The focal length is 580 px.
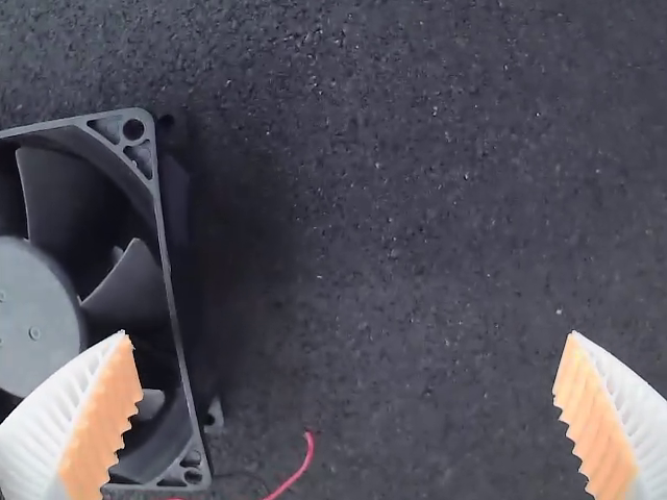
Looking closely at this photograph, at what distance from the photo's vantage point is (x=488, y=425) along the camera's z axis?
0.166 meters

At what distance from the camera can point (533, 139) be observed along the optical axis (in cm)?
14.5

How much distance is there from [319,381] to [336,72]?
3.29 inches

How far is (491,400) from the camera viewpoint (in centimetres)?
16.4

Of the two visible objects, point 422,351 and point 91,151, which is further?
point 422,351

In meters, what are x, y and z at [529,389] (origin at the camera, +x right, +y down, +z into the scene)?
(0.058, 0.039, 0.164)

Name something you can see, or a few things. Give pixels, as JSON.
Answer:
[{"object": "thin red wire", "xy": [297, 474]}]

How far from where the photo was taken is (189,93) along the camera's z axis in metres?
0.136

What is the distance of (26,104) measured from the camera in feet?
0.433

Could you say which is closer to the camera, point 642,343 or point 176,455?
point 176,455

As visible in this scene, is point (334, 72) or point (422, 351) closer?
point (334, 72)

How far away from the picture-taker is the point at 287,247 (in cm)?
14.8

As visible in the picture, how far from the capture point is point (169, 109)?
0.136 meters

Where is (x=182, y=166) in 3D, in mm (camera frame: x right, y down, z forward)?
(-40, -25, 140)

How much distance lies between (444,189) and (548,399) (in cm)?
7.6

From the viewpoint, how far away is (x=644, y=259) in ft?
0.511

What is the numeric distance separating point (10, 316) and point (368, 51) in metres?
0.111

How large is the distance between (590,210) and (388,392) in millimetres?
79
